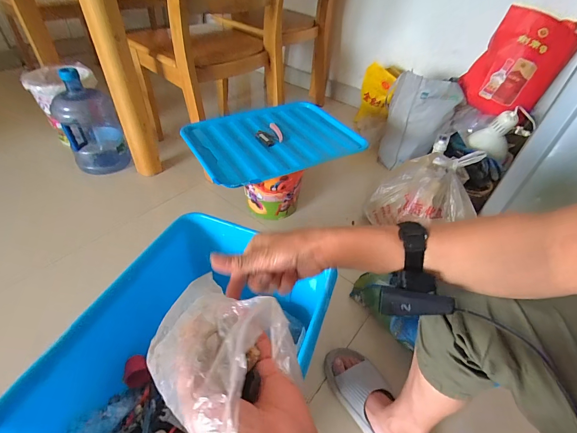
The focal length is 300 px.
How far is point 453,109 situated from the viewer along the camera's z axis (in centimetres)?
129.8

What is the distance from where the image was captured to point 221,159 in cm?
85.8

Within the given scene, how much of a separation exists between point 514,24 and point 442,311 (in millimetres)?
1346

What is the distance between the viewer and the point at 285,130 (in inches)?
40.12

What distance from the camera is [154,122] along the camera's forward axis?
4.733 feet

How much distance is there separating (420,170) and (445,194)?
116mm

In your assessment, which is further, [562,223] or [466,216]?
[466,216]

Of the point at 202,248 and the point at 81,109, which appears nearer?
the point at 202,248

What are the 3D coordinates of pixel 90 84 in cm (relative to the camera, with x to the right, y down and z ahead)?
(-93.9, -62.4, 142.1)

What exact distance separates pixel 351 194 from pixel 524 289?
1.105m

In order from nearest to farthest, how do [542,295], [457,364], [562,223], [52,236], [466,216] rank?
[562,223] → [542,295] → [457,364] → [466,216] → [52,236]

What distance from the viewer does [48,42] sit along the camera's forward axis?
1.459m

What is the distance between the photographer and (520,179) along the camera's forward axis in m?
0.907

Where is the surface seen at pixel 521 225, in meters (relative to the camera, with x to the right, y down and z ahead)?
(0.224, 0.009, 0.288)

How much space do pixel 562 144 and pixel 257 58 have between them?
1.018 metres

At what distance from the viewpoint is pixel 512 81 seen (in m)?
1.176

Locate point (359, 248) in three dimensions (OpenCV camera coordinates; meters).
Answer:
(0.076, 0.034, 0.318)

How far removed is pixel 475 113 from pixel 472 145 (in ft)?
1.014

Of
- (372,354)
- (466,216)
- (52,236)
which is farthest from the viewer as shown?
(52,236)

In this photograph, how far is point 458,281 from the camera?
1.002 ft

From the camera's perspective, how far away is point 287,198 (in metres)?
1.054

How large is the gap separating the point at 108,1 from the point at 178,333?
3.226 ft

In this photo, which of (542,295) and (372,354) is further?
(372,354)
